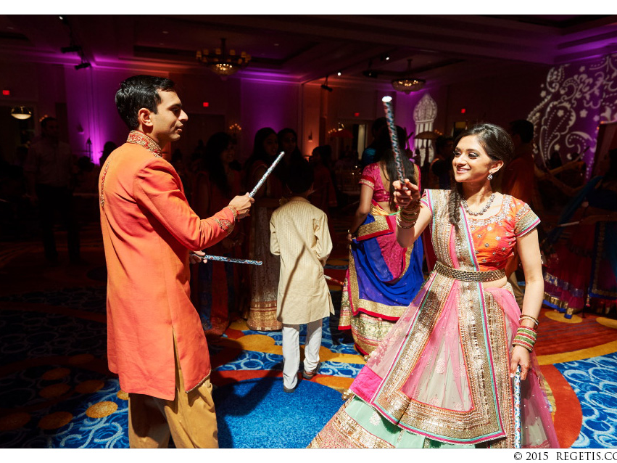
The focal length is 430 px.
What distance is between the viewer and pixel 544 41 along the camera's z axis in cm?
813

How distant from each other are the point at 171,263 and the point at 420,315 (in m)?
0.99

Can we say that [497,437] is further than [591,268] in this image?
No

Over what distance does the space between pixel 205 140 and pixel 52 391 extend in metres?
10.8

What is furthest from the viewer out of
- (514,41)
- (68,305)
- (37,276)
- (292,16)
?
(514,41)

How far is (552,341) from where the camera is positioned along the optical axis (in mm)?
3333

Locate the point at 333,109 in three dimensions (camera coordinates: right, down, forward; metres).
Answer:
(0.78, -3.86, 13.47)

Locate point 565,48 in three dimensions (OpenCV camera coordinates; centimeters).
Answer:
(495, -353, 828)

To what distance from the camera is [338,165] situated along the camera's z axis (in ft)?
36.9

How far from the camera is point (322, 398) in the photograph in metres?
2.42

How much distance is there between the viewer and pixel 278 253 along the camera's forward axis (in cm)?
253

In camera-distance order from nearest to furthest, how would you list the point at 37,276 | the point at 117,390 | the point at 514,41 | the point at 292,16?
the point at 117,390 → the point at 37,276 → the point at 292,16 → the point at 514,41

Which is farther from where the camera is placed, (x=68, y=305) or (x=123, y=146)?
(x=68, y=305)

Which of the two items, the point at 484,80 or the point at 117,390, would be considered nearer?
the point at 117,390

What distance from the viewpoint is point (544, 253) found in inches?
144

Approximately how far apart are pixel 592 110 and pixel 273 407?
938 cm

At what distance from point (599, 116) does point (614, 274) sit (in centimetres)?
627

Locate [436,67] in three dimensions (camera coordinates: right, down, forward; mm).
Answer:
(3565, -4564, 11883)

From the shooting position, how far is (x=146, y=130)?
1.47 m

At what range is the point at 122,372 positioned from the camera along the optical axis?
1451 mm

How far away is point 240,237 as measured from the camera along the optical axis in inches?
132

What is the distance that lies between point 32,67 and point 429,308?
11848 millimetres

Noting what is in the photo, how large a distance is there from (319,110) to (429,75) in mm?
3410
